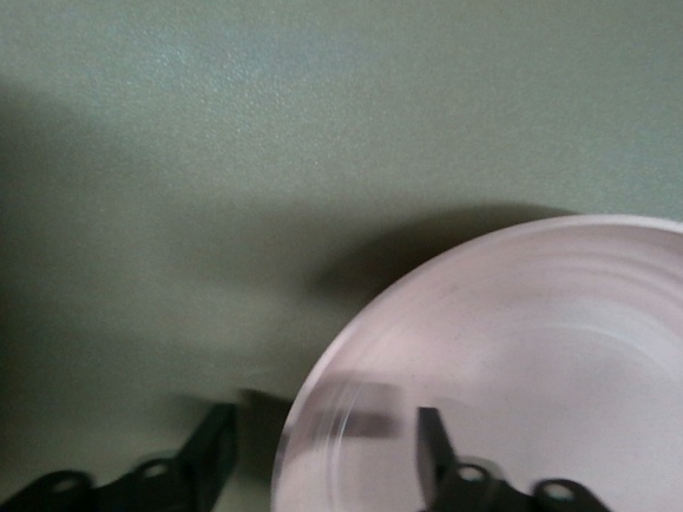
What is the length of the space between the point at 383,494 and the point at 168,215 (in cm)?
12.8

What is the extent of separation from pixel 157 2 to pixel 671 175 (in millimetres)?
174

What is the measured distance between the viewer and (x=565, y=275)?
154 mm

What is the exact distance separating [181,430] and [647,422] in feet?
0.56

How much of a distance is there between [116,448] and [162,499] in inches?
3.29

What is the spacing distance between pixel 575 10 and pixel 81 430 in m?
0.22

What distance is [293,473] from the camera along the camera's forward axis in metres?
0.15

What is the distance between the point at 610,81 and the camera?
14.5 centimetres

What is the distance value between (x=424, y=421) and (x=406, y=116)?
9.8 cm

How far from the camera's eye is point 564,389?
0.16 meters

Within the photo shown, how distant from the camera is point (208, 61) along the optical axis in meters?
0.15

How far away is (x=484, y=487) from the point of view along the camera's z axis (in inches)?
4.14

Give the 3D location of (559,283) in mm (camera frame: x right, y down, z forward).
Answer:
(75, 10, 155)

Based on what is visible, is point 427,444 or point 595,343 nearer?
point 427,444

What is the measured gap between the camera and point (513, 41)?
14.4 cm

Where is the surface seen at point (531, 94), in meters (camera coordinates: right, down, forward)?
(0.061, -0.052, 0.146)

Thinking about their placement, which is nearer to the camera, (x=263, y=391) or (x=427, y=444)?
(x=427, y=444)

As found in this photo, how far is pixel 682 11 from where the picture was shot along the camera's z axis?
14.1 centimetres

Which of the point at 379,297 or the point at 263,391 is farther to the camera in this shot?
the point at 263,391

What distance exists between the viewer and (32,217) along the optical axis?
0.15 m

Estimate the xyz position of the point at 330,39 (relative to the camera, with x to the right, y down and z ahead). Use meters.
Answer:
(-0.003, -0.067, 0.144)
